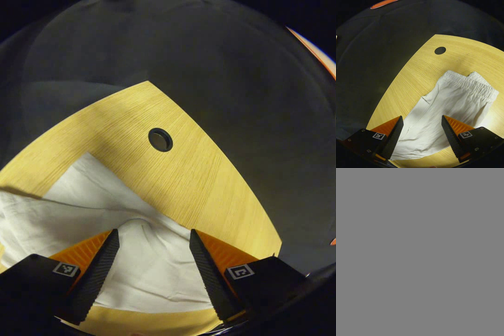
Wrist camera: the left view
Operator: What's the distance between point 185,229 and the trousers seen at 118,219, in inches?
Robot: Just about 5.3 inches.
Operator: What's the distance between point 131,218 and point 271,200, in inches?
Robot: Just about 19.5 inches.
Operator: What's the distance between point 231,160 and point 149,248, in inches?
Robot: Just about 14.0 inches.
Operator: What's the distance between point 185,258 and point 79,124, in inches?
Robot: Just about 14.0 inches.
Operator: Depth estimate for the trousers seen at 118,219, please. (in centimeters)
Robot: About 20.9 centimeters.
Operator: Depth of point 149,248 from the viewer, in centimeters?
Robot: 22.1 centimeters or so.
